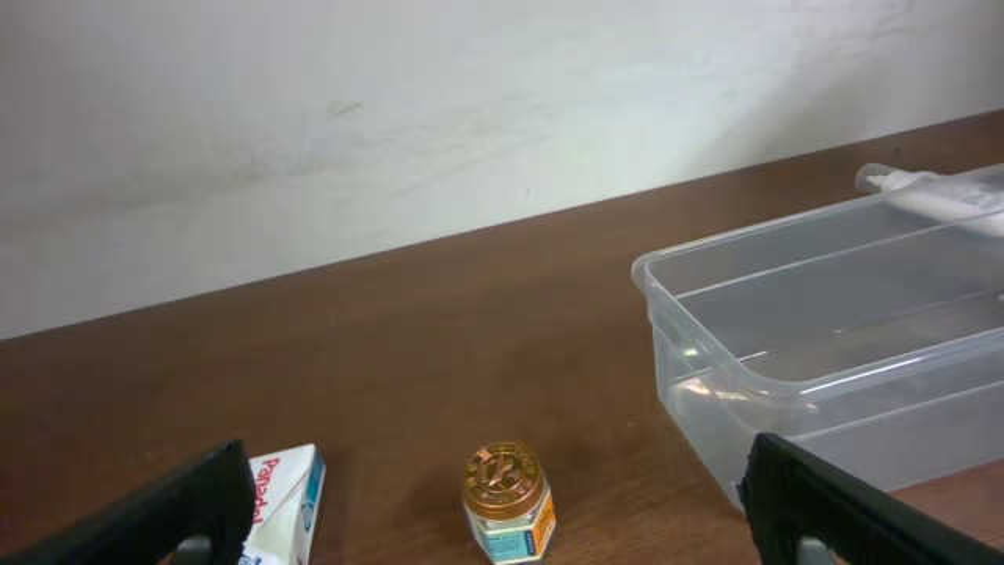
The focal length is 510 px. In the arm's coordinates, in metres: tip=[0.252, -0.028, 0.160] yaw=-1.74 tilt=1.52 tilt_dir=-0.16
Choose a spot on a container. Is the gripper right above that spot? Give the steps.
Container: at (507, 488)
Spot straight below the gripper: below the picture
Error right in the picture ≈ -0.017 m
Error up in the picture ≈ 0.093 m
Picture right, in the arm's axes = (cos(yaw), sin(yaw)) = (cos(-1.74), sin(-1.74)) = (-0.168, -0.986)
Picture up, in the arm's axes = (-sin(yaw), cos(yaw)) = (0.986, -0.168)
Move = error right * picture right + error up * picture up = -0.017 * (-0.168, -0.986) + 0.093 * (0.986, -0.168) = (0.095, 0.001) m
Target = tip + move = (0.252, -0.028) + (0.095, 0.001) = (0.347, -0.027) m
Distance to move = sqrt(0.095^2 + 0.001^2) = 0.095 m
Lined up (within 0.02 m)? 0.095 >= 0.02, so no
